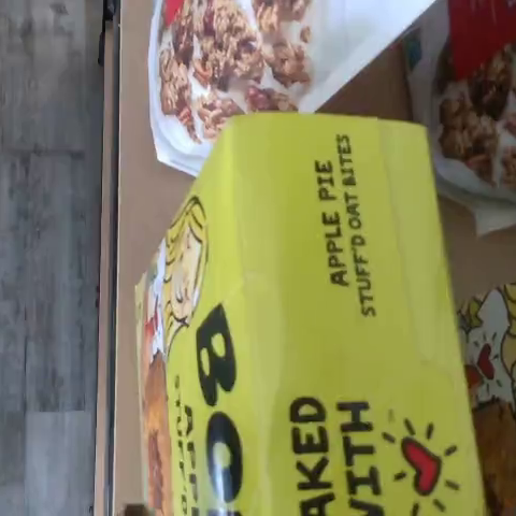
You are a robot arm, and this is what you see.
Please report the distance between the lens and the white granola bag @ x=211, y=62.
about 9.4 in
